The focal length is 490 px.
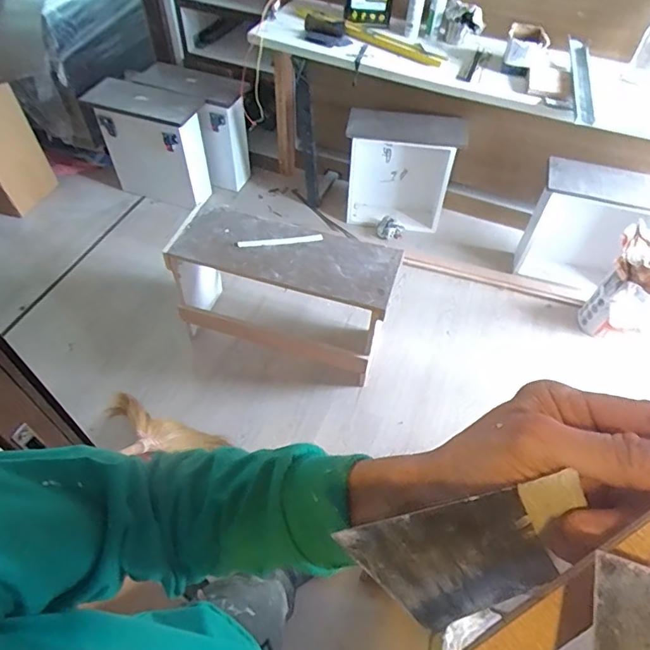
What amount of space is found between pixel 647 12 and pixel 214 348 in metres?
1.885

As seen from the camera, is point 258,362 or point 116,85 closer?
point 258,362

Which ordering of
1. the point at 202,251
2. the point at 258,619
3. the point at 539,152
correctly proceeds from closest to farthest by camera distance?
the point at 258,619
the point at 202,251
the point at 539,152

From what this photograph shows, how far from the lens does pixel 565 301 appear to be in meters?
2.040

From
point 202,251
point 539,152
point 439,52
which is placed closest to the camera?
point 202,251

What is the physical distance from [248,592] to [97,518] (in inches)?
20.05

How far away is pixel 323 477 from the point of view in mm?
276

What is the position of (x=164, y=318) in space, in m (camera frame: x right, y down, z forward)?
(-0.638, -0.024, 1.927)

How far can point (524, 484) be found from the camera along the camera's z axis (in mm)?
195

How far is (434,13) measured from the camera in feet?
5.855

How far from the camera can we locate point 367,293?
144.1 centimetres

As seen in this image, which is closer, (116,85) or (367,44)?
(367,44)

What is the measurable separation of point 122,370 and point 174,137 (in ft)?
3.371

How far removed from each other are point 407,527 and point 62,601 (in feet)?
0.758

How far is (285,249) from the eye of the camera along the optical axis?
5.099 feet

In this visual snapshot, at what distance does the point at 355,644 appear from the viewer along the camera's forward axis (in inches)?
49.95

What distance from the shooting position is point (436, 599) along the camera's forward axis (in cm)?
24.3

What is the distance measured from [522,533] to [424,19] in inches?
79.83

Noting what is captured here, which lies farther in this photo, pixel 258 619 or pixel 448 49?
pixel 448 49

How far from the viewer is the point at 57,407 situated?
49.1 centimetres

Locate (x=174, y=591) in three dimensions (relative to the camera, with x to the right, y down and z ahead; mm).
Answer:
(-108, 191, 348)

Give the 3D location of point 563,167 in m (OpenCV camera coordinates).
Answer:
(0.889, -0.585, 1.812)

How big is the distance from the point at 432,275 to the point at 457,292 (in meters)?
0.137
